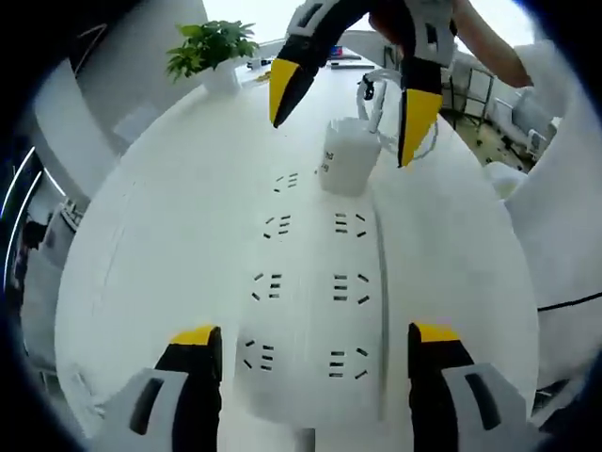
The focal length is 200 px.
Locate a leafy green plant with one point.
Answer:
(212,42)

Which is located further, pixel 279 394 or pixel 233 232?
pixel 233 232

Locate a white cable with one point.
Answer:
(376,95)

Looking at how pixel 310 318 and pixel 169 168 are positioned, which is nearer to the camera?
pixel 310 318

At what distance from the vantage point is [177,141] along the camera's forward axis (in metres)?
0.36

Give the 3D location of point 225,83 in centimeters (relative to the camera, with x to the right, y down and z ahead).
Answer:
(-31.5, -56.5, 53.3)

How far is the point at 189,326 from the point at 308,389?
119mm

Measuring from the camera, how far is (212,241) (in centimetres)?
18.3

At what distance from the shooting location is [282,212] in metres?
0.16

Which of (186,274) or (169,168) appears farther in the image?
(169,168)

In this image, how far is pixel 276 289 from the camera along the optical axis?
124mm

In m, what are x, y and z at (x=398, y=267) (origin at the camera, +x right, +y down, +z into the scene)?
(0.068, 0.026, 0.141)

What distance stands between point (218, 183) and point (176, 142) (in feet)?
0.94

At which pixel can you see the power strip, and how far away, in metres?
(316, 292), 0.119 metres

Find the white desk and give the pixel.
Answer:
(141, 236)

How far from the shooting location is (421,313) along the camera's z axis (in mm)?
120

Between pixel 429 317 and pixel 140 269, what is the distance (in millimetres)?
309

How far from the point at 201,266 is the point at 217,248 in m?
0.02

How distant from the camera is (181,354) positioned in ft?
0.20

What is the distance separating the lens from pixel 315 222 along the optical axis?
147 mm

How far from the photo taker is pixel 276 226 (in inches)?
5.97
